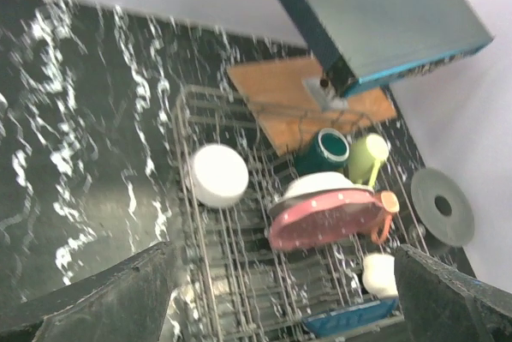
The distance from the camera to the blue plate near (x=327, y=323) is 49.9 cm.
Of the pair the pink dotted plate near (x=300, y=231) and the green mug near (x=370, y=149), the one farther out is the green mug.
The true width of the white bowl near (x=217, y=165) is 9.3 cm.
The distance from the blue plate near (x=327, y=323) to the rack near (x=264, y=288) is 15.4 cm.
